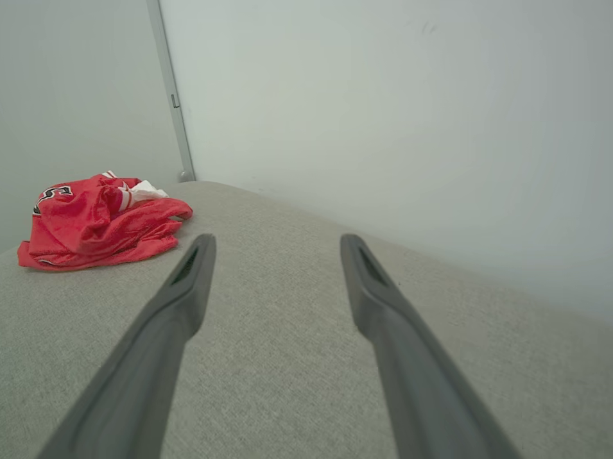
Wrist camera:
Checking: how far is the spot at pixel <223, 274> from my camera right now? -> approx. 34.4 cm
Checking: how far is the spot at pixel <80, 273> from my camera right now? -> approx. 34.4 cm
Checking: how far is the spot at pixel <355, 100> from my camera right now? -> approx. 54.5 cm
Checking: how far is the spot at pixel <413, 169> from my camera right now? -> approx. 53.2 cm
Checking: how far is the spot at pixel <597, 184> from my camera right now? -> approx. 40.2 cm
